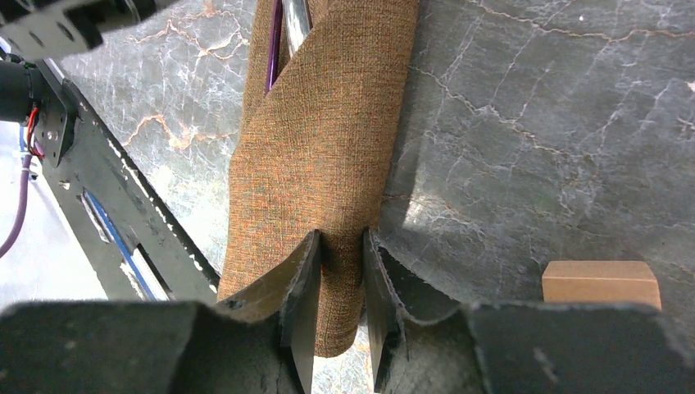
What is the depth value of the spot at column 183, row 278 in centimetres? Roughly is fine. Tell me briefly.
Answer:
Close to 25 cm.
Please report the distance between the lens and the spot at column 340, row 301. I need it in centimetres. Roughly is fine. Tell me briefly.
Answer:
Maybe 15 cm.
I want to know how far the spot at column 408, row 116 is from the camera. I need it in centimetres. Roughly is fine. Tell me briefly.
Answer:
It's roughly 15 cm from the lens.
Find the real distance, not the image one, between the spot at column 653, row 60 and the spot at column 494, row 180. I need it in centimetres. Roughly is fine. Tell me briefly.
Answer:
About 6 cm apart.
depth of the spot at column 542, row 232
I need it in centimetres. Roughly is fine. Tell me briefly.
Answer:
12 cm or so.
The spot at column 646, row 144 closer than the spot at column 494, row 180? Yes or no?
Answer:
Yes
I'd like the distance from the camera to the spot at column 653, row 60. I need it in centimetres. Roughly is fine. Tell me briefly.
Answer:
Around 10 cm.
